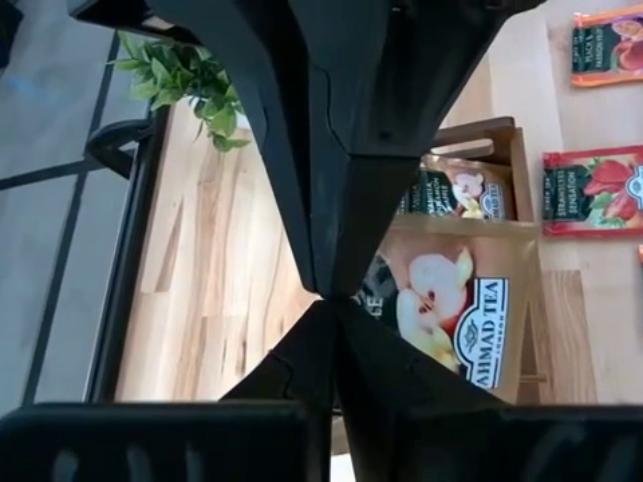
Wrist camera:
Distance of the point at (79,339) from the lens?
approx. 5.7 feet
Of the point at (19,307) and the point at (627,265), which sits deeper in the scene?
the point at (19,307)
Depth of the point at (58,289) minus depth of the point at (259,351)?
approx. 5.0 feet
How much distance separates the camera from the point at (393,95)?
approx. 0.3 feet
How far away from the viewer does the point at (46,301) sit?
approx. 6.2 feet
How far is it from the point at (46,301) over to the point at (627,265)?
approx. 7.1 feet
